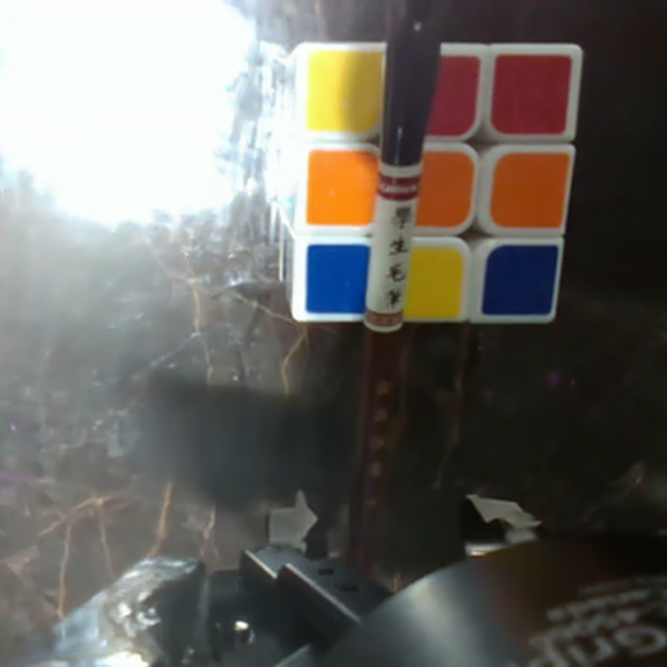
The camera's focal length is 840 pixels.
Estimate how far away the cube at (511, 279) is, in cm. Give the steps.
True size ≈ 1.7 cm
Opposite edges: (473, 279), (558, 281)
Size in pixels = sqrt((558 - 473)^2 + (281 - 279)^2) = 85 px
Depth = focal length * true size / size in pixels = 840 * 1.7 / 85 = 16.8 cm
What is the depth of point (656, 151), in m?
0.22
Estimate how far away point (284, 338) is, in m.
0.23
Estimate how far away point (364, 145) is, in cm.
16.3
